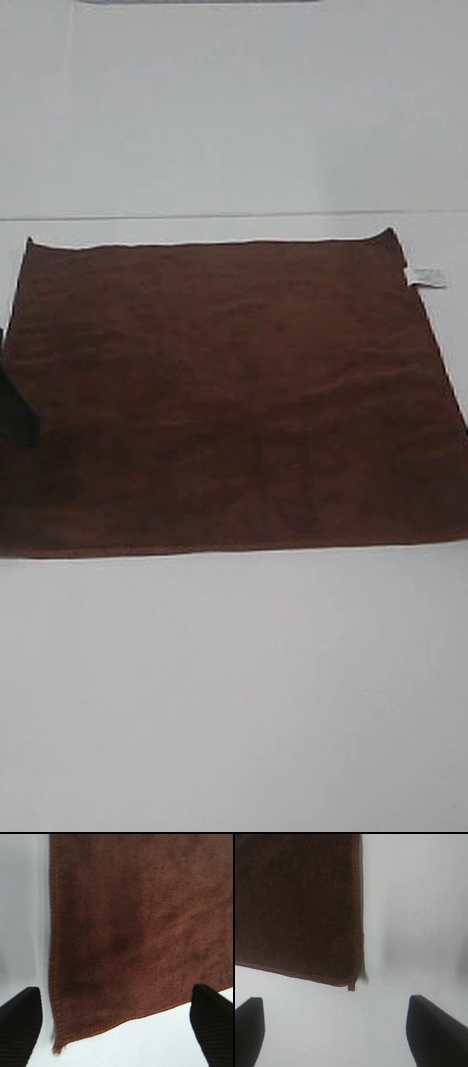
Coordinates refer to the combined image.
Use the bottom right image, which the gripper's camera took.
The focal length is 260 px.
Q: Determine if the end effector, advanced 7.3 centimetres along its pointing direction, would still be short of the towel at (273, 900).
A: Yes
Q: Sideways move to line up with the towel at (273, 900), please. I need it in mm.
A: 52 left
